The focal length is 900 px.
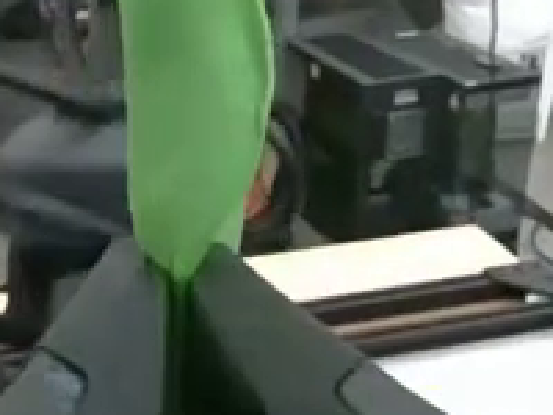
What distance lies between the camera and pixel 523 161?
111.30 inches

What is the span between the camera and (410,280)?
2.984ft

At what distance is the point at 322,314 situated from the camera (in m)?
0.841

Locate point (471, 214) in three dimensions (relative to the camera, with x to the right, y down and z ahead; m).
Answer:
(0.512, 0.011, 2.599)

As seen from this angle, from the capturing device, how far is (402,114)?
2459mm

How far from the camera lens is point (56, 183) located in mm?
276

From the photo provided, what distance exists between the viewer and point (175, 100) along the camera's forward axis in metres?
0.096

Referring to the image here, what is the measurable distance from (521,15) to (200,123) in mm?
3097

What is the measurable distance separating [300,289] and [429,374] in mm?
152

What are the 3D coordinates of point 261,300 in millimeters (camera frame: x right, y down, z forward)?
(-2, 9, 88)

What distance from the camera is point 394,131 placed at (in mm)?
2476

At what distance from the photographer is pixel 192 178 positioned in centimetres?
9.9

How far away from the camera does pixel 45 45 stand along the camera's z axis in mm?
3106

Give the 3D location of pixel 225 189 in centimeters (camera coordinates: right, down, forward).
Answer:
(-0.6, -0.2, 10.1)
